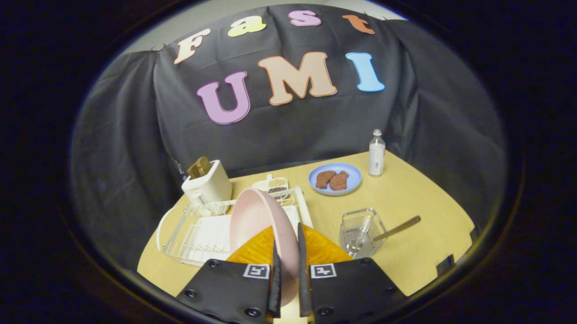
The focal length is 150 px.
Tell me the distance from the viewpoint to point (320, 269). A rough figure will do. Don't use digits. fifty-nine millimetres
Say the depth of point (312, 60). A rough figure will do. Don't use digits. five hundred sixty-six millimetres
Let me know the depth of point (207, 156). A rough figure will do. Don't use digits. seven hundred fifty-nine millimetres
Which one is closer to the lens, point (405, 194) or point (318, 61), in this image? point (405, 194)
I need to know which of point (186, 243) and point (409, 173) is farther from the camera. point (409, 173)
Point (405, 194) and point (186, 243): distance? A rough figure will do. Don't use digits. seven hundred thirty millimetres
